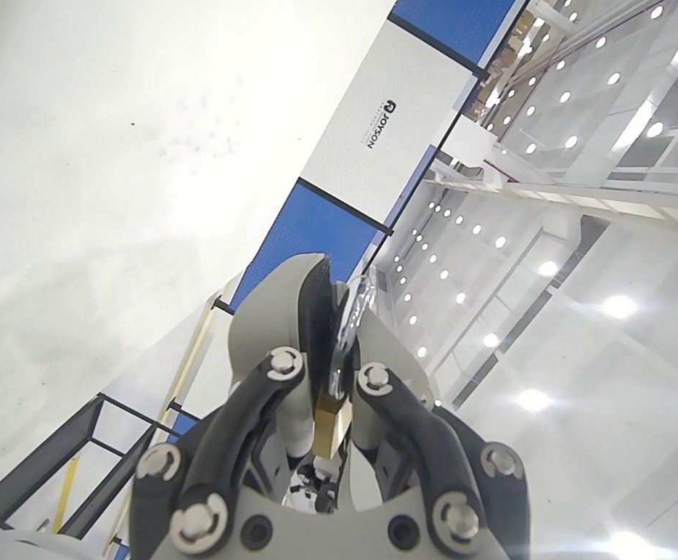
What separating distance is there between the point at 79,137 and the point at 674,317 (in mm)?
9607

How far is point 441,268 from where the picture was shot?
11.661 metres

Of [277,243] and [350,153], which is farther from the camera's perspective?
[277,243]

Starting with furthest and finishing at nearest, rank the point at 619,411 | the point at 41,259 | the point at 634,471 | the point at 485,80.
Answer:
the point at 619,411 → the point at 634,471 → the point at 485,80 → the point at 41,259

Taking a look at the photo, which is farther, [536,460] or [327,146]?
[536,460]

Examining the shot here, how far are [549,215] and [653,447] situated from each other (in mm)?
6231

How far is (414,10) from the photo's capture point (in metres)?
2.651

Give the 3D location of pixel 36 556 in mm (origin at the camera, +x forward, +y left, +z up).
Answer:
(351, 347, -315)

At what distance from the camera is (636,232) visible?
26.136ft

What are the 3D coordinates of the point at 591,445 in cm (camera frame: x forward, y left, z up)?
(687.2, -530.0, -345.8)

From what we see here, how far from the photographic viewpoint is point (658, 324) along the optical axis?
6.878 metres

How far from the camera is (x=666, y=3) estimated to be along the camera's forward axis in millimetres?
7877

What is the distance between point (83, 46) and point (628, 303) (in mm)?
9895

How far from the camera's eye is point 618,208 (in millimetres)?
8170

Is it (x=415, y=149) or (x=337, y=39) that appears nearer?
(x=337, y=39)

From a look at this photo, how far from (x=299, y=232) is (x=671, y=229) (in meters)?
8.712

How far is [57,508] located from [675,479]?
8.995 m

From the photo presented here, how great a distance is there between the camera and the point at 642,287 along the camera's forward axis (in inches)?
291.36

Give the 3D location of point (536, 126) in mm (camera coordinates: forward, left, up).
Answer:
(11264, -6446, 5015)

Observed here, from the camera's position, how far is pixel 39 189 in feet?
0.439

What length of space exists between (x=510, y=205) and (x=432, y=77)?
931.0cm

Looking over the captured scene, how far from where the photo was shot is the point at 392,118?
2.940 meters

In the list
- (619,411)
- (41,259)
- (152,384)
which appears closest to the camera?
(41,259)
